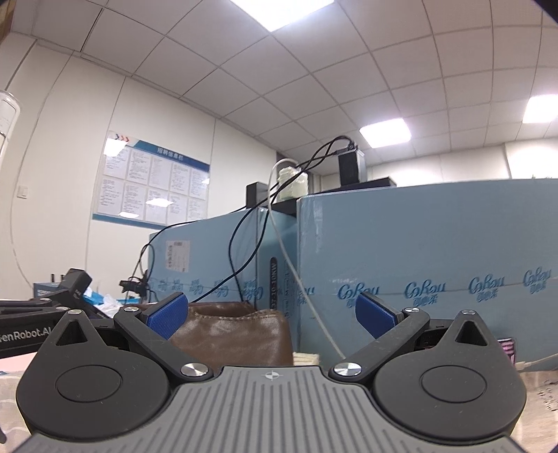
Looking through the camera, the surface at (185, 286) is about 56 centimetres away.
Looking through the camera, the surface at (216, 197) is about 272 centimetres away.
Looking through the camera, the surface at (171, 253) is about 61 centimetres away.
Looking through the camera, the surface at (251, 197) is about 58 centimetres away.
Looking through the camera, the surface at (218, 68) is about 197 centimetres away.
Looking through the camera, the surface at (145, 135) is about 208 centimetres away.
